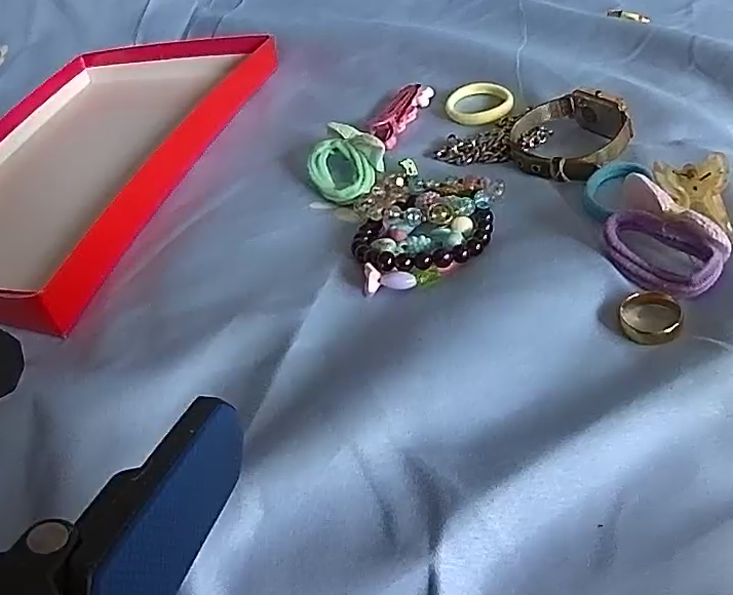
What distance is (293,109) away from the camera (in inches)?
15.89

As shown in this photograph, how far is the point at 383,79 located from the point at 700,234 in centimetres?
25.8

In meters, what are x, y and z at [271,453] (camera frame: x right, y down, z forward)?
(-0.031, 0.049, 0.194)

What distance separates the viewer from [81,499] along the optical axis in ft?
0.66

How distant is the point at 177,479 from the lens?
0.09m

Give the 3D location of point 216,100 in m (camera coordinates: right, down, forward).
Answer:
(-0.102, -0.124, 0.391)

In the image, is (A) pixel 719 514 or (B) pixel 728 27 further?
(B) pixel 728 27

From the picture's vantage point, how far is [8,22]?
2.305 feet

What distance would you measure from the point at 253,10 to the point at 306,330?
429 millimetres

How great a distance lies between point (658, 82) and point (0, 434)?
37.8 centimetres

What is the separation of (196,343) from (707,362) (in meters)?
0.18

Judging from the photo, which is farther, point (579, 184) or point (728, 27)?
point (728, 27)

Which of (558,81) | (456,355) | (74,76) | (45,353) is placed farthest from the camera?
(74,76)

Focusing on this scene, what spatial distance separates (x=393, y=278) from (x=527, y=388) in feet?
0.25

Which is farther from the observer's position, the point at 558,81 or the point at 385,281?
the point at 558,81

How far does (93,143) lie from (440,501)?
38.5 centimetres

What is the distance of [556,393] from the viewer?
0.19m

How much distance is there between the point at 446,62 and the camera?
38.6cm

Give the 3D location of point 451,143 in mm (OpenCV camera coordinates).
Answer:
(44, -82, 328)

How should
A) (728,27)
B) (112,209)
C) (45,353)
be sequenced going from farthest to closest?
(728,27) > (112,209) > (45,353)

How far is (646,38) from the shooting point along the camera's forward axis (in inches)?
13.47

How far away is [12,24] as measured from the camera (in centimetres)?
70.1

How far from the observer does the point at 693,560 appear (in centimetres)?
14.6
